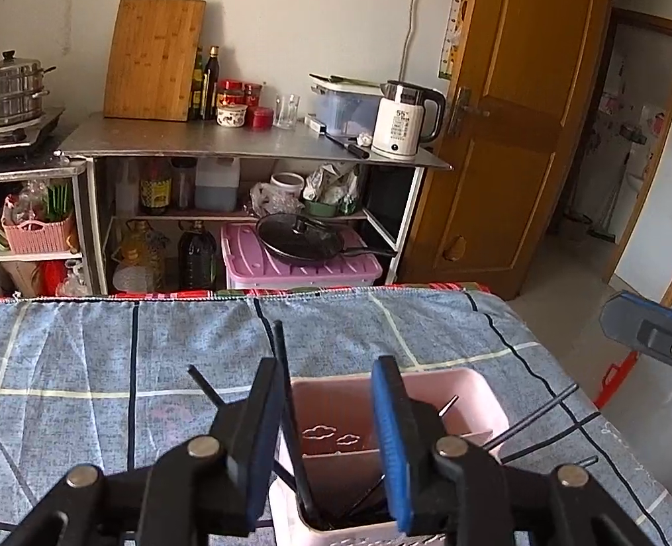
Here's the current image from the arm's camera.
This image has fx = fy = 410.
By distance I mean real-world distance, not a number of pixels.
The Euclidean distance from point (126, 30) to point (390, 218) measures 119.3 cm.
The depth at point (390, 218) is 153.4 cm.
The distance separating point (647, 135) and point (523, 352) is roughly 387.4 cm.
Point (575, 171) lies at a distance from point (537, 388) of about 323.2 cm.
